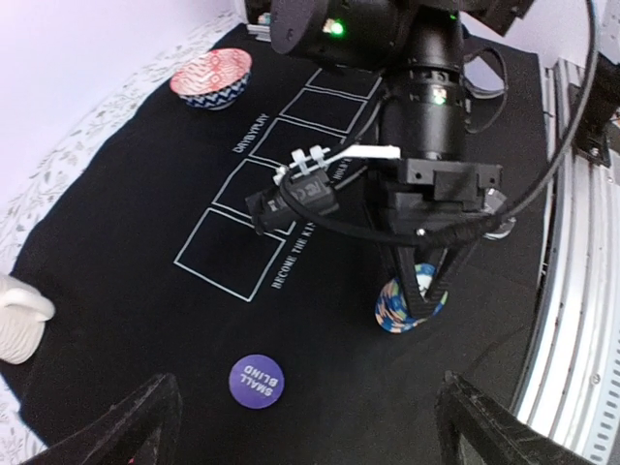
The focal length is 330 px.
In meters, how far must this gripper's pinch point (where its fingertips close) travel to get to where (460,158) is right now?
0.156

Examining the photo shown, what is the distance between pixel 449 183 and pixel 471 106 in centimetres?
32.8

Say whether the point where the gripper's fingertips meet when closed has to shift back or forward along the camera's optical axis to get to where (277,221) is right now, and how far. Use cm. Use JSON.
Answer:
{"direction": "forward", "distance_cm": 9.8}

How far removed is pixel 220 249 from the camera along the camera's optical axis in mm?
324

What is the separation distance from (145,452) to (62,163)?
0.539 m

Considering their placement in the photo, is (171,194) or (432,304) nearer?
(432,304)

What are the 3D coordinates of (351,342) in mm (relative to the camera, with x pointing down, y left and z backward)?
(97, -37, -268)

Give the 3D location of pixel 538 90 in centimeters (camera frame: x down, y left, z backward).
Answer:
(-22.9, -38.3, -42.3)

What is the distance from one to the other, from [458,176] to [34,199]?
0.573 metres

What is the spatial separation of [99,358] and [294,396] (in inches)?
7.91

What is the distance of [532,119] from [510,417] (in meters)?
0.473

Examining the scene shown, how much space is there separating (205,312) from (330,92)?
13.06 inches

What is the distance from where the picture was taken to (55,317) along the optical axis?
0.296 m

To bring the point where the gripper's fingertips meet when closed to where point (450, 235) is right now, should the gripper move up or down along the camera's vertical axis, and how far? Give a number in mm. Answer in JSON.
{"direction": "up", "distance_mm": 49}

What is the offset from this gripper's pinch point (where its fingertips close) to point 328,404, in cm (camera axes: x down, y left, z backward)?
(9.1, -1.7, -14.8)

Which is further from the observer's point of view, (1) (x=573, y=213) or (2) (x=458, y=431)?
(1) (x=573, y=213)

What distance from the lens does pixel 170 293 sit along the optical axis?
0.997ft

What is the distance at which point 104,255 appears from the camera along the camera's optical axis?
0.333 m

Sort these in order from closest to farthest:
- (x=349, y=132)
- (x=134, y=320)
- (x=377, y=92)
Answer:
(x=134, y=320)
(x=349, y=132)
(x=377, y=92)

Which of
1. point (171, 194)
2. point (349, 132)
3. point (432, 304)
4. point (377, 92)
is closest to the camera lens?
point (432, 304)

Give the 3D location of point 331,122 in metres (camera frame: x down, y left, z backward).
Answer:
(-0.134, -0.031, -0.404)

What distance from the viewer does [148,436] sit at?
73 millimetres

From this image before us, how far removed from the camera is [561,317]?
0.827 ft

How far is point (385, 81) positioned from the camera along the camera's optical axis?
19.5cm

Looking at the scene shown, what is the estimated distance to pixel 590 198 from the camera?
31.5cm

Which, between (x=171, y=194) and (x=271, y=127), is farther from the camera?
(x=271, y=127)

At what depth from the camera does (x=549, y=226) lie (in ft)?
1.029
